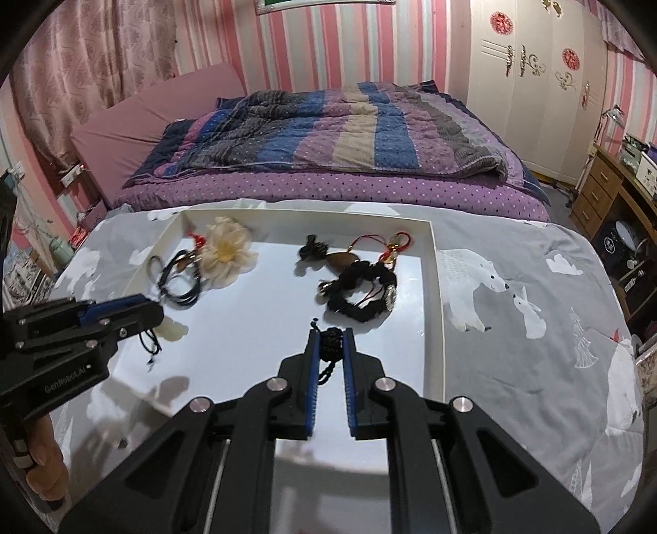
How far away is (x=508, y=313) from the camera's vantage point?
0.210 metres

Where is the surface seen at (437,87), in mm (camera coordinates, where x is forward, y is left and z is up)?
(1891, -1098, 1847)

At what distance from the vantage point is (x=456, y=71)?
60.27 inches

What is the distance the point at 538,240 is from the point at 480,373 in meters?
0.233

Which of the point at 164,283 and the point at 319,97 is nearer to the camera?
the point at 164,283

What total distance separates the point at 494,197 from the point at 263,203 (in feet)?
2.752

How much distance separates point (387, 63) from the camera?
1.818 meters

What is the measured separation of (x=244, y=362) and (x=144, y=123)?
1836 millimetres

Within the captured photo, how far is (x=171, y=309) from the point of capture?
0.805ft

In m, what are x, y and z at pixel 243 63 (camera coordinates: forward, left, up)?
(1.935, 0.924, 2.229)

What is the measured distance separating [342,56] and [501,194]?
7.099ft

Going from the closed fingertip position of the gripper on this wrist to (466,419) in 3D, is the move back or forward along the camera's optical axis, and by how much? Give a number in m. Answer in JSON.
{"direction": "back", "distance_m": 0.076}

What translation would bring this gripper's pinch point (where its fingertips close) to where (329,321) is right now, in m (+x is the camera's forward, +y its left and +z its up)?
(0.100, 0.001, -0.010)

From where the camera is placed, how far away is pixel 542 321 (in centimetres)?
19.7

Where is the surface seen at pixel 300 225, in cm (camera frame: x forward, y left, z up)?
(28.7, 3.2, 5.1)

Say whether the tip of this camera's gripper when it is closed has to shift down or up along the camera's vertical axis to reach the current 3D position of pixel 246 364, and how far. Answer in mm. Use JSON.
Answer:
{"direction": "down", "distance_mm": 47}

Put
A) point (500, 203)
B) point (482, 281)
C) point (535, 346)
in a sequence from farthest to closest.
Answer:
1. point (500, 203)
2. point (482, 281)
3. point (535, 346)

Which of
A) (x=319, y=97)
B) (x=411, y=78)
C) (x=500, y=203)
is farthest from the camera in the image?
(x=411, y=78)

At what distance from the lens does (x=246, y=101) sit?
1.455m

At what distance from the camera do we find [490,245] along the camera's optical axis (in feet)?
0.888

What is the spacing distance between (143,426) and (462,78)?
2554mm

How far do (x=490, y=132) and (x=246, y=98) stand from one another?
5.416ft

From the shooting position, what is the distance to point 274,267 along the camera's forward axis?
0.896 feet

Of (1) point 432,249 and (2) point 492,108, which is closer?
(1) point 432,249

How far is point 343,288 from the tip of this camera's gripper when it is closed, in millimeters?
109

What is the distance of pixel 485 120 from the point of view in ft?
5.096

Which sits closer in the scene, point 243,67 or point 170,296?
point 170,296
